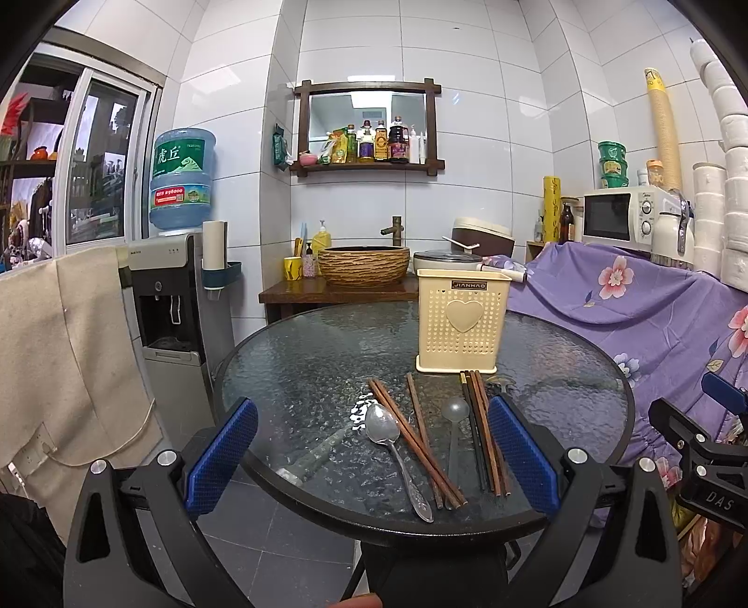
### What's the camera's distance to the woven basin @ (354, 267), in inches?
41.0 in

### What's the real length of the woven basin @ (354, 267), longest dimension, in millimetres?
349 mm

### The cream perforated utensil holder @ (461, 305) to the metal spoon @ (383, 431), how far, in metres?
0.216 m

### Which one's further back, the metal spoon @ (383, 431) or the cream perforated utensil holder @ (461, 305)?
the cream perforated utensil holder

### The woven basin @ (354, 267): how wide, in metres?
0.150 m

